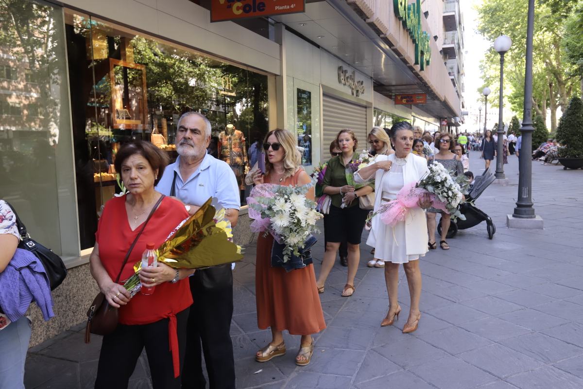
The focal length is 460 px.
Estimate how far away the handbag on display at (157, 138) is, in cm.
657.0
